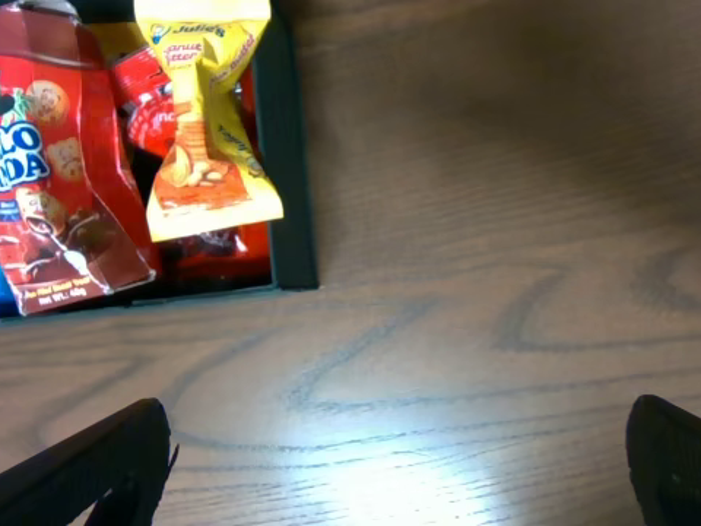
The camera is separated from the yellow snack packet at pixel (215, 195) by 21.8 cm.
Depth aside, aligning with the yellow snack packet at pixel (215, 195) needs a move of 8.2 cm to the left and 0.8 cm up.
